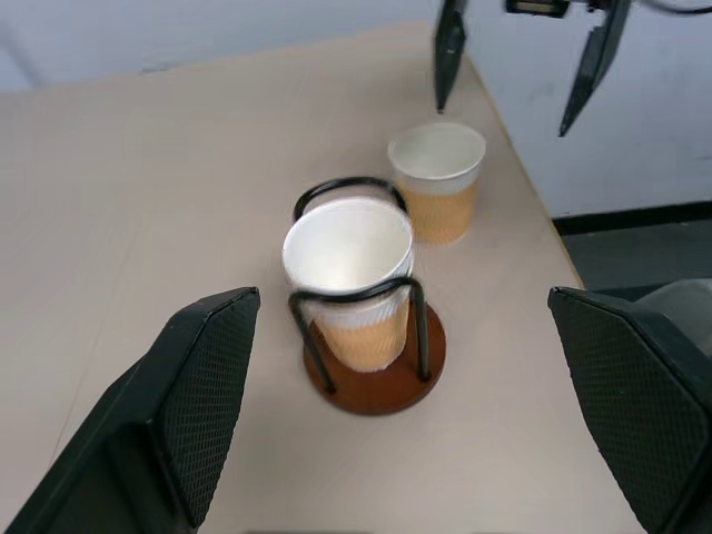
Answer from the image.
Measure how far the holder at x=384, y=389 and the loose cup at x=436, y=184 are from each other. 14.9 cm
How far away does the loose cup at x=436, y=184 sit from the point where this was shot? 31.6 cm
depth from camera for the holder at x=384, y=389 29.5 cm
